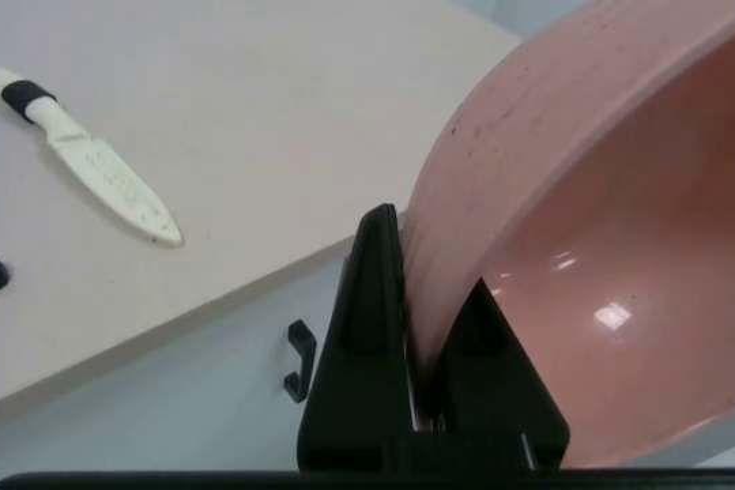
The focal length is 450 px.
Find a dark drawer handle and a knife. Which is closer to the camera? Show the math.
Dark drawer handle: pixel (301, 338), depth ≈ 32.2 cm
Knife: pixel (95, 164), depth ≈ 25.3 cm
Depths: 25.3 < 32.2
Closer: knife
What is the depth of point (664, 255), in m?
0.142
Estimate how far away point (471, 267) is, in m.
0.071
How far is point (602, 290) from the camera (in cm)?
14.6
